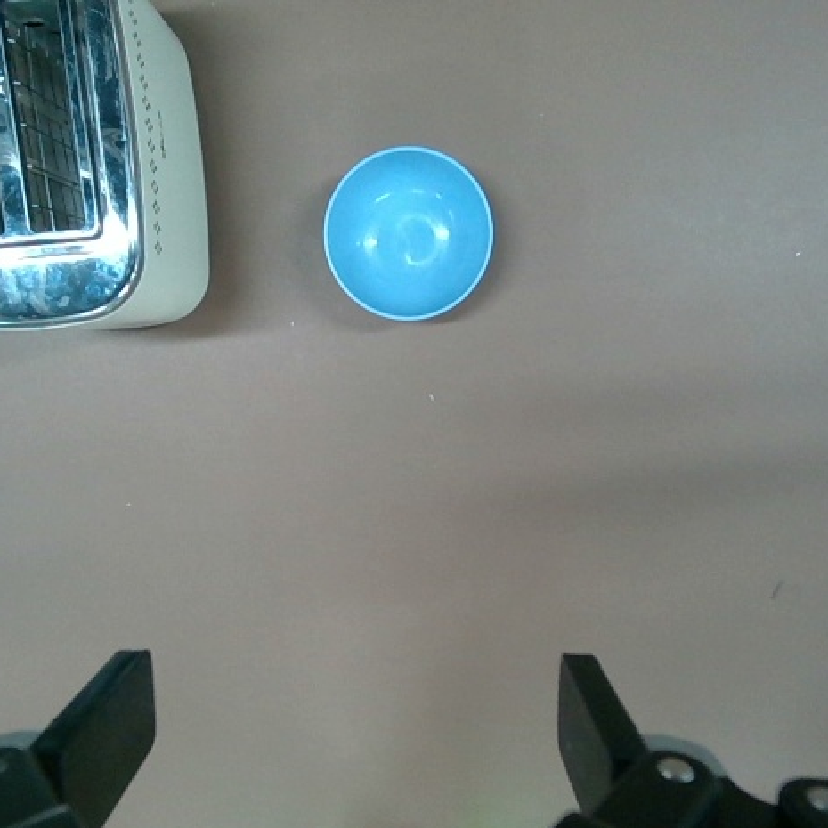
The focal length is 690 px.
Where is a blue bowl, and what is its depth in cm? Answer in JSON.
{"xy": [406, 230], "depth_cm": 58.6}
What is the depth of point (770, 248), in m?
0.60
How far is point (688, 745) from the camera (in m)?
0.67
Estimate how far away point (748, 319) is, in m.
0.61
